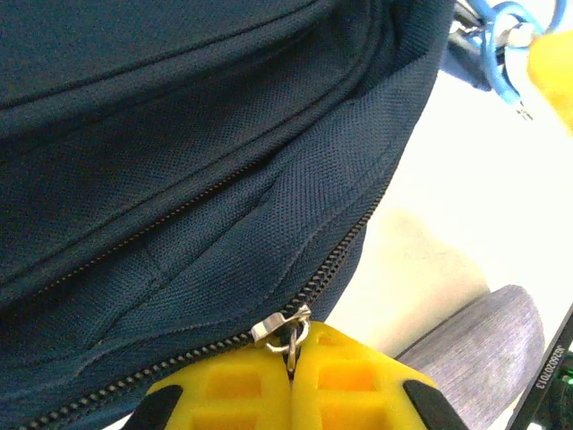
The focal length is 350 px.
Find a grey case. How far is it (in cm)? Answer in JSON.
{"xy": [479, 344], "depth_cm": 21.2}
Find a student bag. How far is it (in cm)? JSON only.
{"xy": [198, 179], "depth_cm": 9.5}
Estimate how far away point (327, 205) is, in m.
0.086
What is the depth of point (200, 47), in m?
0.093
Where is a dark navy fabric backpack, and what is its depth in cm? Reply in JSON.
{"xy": [180, 134], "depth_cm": 9.5}
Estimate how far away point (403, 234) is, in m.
0.224
